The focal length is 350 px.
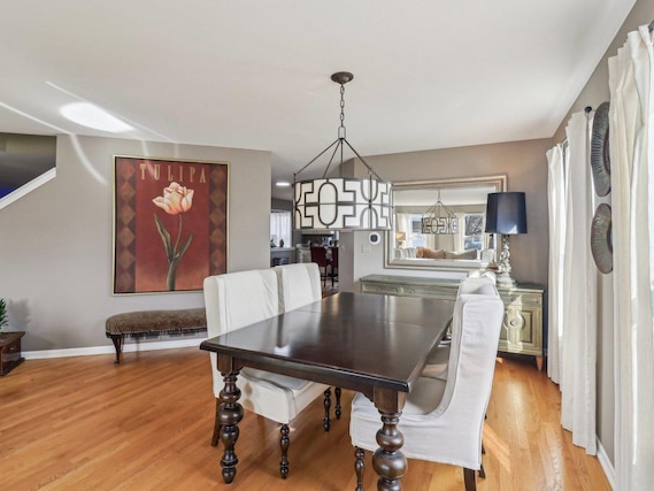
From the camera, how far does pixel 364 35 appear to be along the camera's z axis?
1898 mm

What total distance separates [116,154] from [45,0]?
2.49m

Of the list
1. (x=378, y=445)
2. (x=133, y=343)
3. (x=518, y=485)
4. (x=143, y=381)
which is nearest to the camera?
(x=378, y=445)

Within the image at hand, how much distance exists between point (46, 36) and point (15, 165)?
3877 mm

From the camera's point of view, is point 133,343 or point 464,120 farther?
point 133,343

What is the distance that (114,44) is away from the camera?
1.97 m

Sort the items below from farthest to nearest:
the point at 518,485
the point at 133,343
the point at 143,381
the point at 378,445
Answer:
the point at 133,343, the point at 143,381, the point at 518,485, the point at 378,445

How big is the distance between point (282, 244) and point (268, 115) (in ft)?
20.7

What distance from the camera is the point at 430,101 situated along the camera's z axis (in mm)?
2832

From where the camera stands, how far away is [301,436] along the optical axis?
7.59 feet

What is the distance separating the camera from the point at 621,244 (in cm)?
153

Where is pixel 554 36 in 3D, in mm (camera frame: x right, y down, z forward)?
(1216, -1120, 1934)

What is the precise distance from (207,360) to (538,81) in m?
3.81

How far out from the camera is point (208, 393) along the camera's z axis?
2.91 metres

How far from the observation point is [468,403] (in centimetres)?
152

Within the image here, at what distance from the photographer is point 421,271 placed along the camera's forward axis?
4.38 meters

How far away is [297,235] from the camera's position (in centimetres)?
1067

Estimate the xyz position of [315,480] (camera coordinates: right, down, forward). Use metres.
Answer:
(-0.06, 1.26, 1.89)

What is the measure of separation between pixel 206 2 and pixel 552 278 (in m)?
3.27

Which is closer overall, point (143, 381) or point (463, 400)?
point (463, 400)

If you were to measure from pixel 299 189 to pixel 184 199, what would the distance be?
2.51 m

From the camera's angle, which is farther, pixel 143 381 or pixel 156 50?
pixel 143 381

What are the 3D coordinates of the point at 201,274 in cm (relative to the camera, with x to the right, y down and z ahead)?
(-152, 35, 420)
